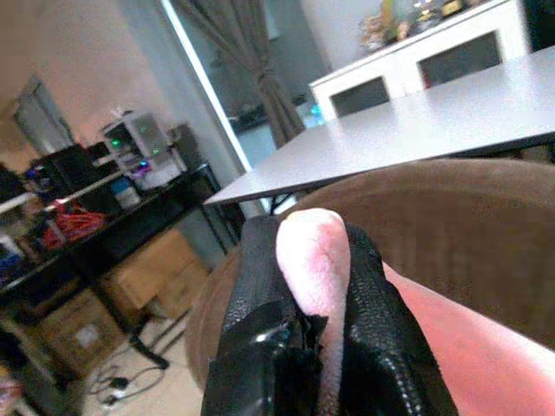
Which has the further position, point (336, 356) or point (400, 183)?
point (400, 183)

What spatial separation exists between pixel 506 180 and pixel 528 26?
0.752 m

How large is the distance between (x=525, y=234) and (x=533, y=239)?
0.44 inches

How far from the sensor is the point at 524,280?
0.389 metres

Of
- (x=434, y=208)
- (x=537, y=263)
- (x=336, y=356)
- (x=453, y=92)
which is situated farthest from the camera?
(x=453, y=92)

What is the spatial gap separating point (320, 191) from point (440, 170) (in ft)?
0.786

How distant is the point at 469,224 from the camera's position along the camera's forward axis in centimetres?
45.9

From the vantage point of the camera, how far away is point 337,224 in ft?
0.228

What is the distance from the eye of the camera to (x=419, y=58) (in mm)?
1096

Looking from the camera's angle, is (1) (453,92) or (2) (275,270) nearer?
(2) (275,270)

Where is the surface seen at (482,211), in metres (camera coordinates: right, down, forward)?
(0.262, 0.007, 0.449)

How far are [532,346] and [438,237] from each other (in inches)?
14.60

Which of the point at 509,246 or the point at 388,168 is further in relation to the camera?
the point at 388,168

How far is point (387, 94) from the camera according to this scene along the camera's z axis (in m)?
1.209

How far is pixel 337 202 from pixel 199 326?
0.365 metres

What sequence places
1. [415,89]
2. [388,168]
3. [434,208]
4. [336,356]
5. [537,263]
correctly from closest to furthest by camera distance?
[336,356], [537,263], [434,208], [388,168], [415,89]

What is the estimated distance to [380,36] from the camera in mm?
1414

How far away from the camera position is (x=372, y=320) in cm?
6.0

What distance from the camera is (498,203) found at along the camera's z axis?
17.19 inches

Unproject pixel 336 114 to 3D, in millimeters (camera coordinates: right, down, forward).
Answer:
(225, -353, 1366)

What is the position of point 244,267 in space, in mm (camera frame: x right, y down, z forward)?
(-7, 13, 72)

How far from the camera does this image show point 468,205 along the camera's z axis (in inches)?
18.37

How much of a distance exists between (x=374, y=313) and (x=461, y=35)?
3.879 feet
